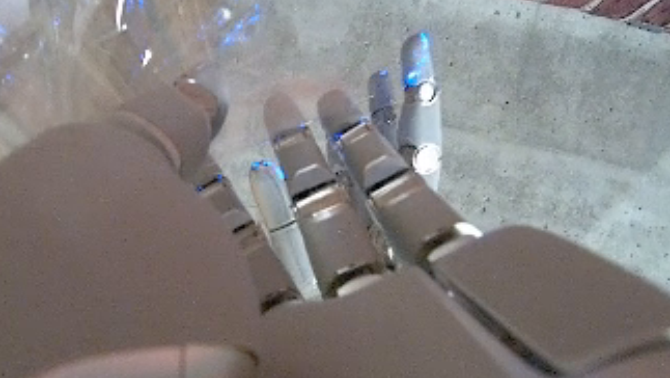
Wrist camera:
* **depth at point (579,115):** 86 centimeters
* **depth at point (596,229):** 84 centimeters
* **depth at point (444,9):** 85 centimeters
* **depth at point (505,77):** 85 centimeters
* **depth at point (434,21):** 84 centimeters
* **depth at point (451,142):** 82 centimeters
